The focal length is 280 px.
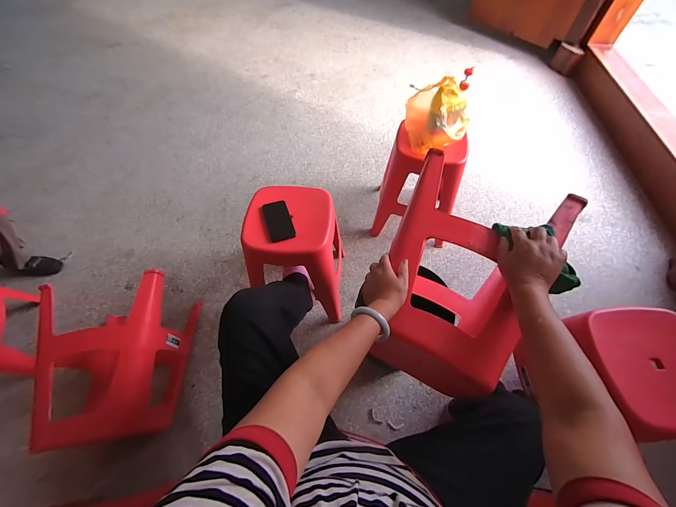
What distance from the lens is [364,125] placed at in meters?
1.942

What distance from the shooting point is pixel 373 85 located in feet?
7.378

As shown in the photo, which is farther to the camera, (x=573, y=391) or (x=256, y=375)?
(x=256, y=375)

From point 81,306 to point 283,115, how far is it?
5.219 feet

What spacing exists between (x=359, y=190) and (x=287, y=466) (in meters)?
1.483

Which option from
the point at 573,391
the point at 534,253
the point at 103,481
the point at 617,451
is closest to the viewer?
the point at 617,451

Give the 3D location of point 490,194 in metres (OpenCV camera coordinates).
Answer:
(0.866, -0.337, 1.609)

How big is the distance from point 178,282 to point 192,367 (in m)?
0.406

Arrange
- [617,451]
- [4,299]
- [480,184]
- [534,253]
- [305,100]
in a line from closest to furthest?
[617,451] → [534,253] → [4,299] → [480,184] → [305,100]

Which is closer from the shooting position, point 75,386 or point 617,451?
point 617,451

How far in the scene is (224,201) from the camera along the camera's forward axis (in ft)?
5.183

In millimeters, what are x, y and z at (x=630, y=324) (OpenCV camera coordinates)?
(746, 181, 724)

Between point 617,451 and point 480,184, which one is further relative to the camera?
point 480,184

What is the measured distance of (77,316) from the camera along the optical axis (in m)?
1.224

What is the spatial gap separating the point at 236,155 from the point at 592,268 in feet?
6.525

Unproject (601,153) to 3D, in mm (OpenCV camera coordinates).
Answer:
(1677, -636, 1808)

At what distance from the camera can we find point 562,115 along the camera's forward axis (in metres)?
2.043

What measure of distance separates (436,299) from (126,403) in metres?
0.972

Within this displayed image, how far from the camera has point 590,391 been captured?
336 millimetres

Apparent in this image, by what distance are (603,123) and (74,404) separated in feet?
10.807

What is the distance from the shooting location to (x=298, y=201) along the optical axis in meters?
0.959

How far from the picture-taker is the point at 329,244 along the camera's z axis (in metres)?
0.920

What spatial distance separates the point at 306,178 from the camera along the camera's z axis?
1672 millimetres
